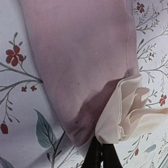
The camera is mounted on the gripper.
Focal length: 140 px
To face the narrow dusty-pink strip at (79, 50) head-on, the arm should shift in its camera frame up.
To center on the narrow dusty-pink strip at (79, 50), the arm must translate left.
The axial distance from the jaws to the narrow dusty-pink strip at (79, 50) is 0.03 meters.
